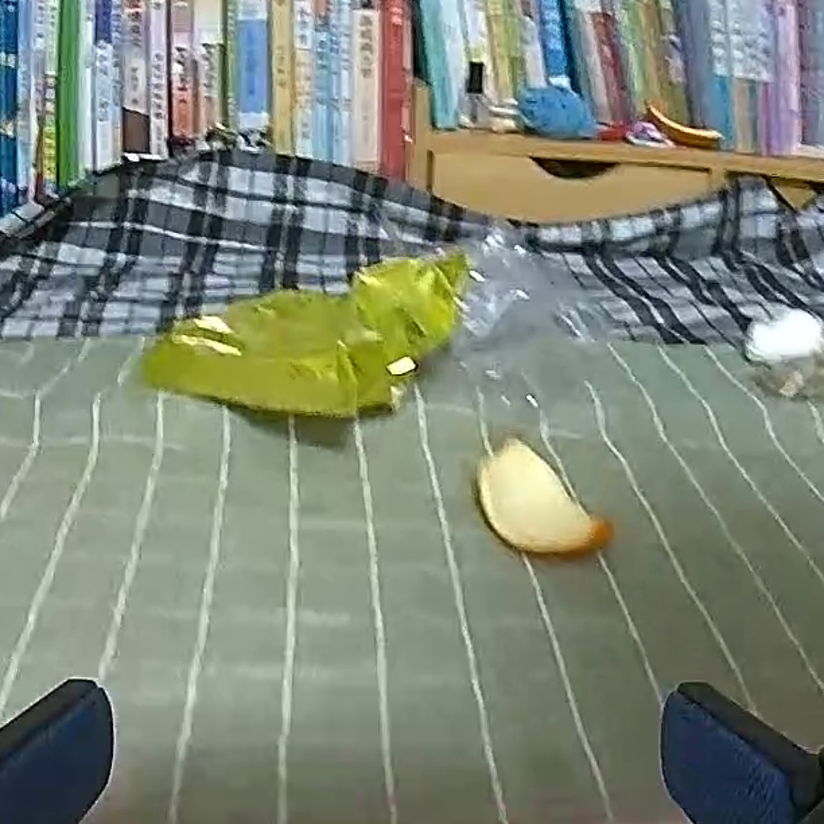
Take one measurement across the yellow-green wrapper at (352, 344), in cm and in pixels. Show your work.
Real span ≈ 13.6 cm
Edges: (180, 393), (456, 315)
Apparent span = √((456 - 180)² + (393 - 315)²) = 287 px
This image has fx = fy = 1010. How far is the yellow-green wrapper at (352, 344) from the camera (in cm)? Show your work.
Distance from the camera = focal length × real span / apparent span = 1010 × 13.6 / 287 = 47.9 cm
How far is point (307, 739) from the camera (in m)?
0.29
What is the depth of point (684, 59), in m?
0.81
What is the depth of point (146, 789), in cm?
27.3
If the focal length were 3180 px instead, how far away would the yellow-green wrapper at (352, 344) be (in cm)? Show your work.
Distance from the camera = focal length × real span / apparent span = 3180 × 13.6 / 287 = 150.7 cm
